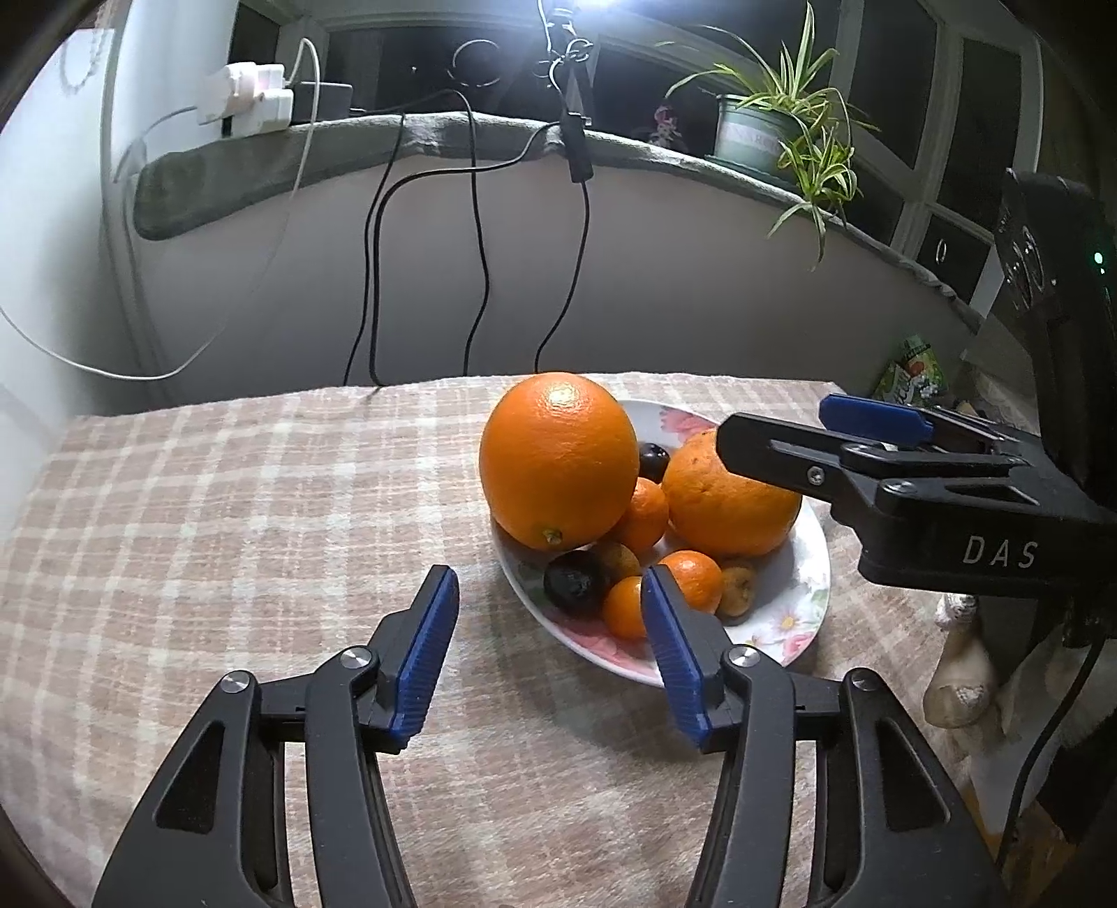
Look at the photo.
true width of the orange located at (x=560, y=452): 6.1 cm.
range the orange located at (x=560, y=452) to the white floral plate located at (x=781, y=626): 13.1 cm.
